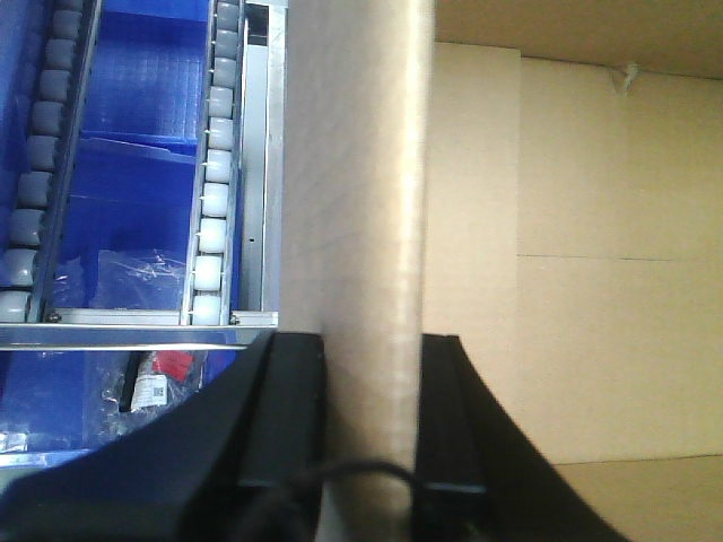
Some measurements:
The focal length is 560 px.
The camera sees the spot at (19, 137) at a depth of 509 millimeters.
For the box at (356, 168) versus the spot at (621, 140), closer to the camera is the box at (356, 168).
The extra depth of the spot at (299, 307) over the spot at (410, 106) is 50 millimeters.
Of the spot at (303, 50) and the spot at (651, 366), the more remote from the camera is the spot at (651, 366).
The spot at (294, 391) lies at roughly 93 millimeters from the camera.
